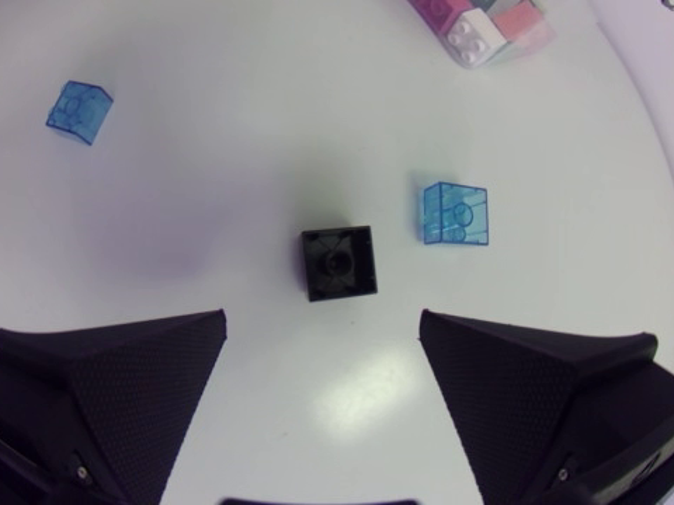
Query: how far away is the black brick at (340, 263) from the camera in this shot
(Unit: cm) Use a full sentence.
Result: In camera coordinates, the black brick at (340, 263) has a depth of 14.6 centimeters.
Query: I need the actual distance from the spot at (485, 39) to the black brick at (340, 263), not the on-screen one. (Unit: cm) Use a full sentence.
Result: distance from the spot at (485, 39) to the black brick at (340, 263) is roughly 17.0 centimeters
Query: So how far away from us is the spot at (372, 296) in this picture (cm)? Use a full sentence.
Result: From the viewpoint of this photo, the spot at (372, 296) is 16.9 centimeters away.
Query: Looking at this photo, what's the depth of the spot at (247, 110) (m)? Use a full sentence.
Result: The distance from the camera to the spot at (247, 110) is 0.159 meters.
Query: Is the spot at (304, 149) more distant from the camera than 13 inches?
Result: no
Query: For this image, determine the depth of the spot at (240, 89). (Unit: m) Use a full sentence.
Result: The spot at (240, 89) is at a depth of 0.158 meters.
